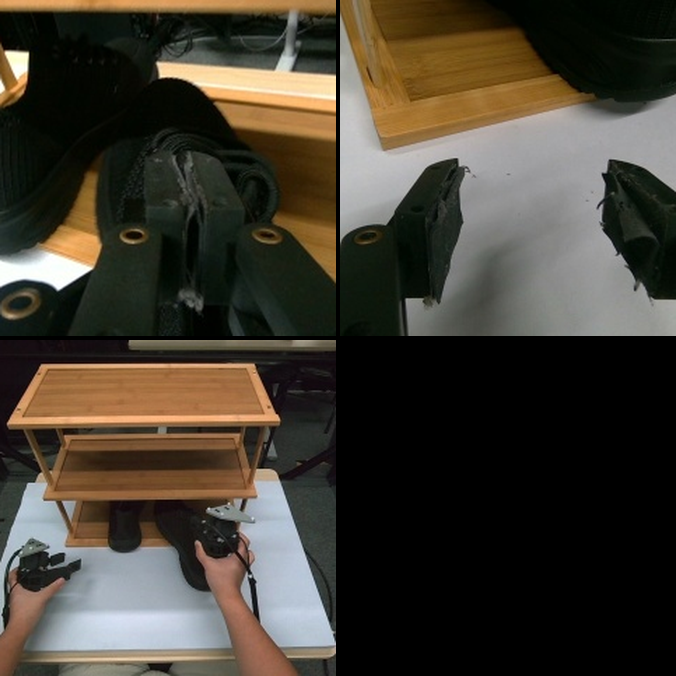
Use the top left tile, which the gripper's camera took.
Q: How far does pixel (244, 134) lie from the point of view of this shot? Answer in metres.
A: roughly 0.323 metres
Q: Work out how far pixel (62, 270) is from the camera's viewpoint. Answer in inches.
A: roughly 9.8 inches
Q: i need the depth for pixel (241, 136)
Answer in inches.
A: roughly 12.7 inches
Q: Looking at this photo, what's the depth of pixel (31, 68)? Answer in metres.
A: roughly 0.246 metres
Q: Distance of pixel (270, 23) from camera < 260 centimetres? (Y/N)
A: Y
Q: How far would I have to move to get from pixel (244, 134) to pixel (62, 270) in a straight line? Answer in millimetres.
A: roughly 193 millimetres
